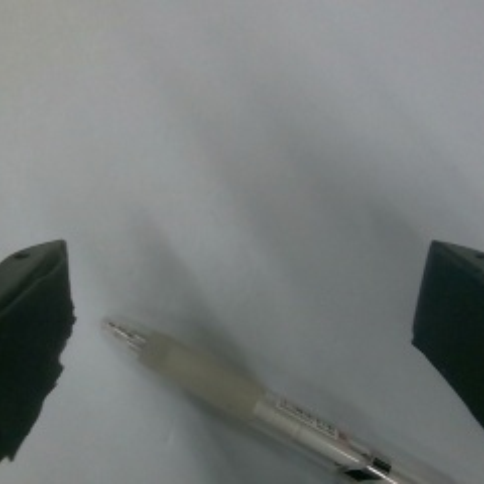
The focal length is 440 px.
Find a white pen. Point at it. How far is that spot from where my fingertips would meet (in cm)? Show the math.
Where the fingertips would meet: at (233, 267), depth ≈ 11.2 cm
White pen: at (230, 392), depth ≈ 13.8 cm
Forward = object depth - fingertip depth = 13.8 - 11.2 = 2.6 cm
Right of the fingertips ≈ 0.1 cm
Down from the fingertips ≈ 4.1 cm
Straight-line distance = sqrt(forward^2 + right^2 + down^2) = sqrt(2.6^2 + 0.1^2 + 4.1^2) = 4.9 cm
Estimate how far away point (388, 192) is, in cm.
15.7
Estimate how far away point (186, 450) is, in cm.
14.0
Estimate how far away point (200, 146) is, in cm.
16.1
